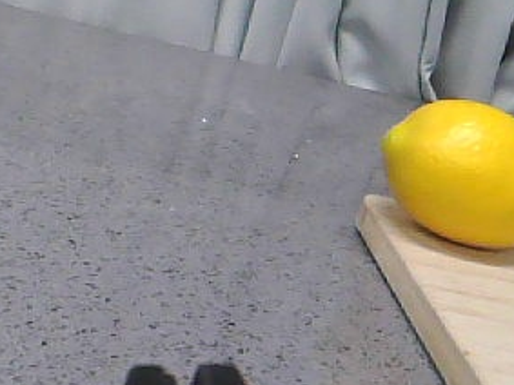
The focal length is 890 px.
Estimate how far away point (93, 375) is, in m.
0.290
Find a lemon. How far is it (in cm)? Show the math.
Location: (473, 173)
Opposite edges: (473, 102), (473, 246)
Size in pixels = 246 - 102 = 144 px
Real size ≈ 6.5 cm
Depth = focal length · real size / size in pixels = 890 · 6.5 / 144 = 40.2 cm
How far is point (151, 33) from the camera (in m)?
0.766
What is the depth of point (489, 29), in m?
0.759
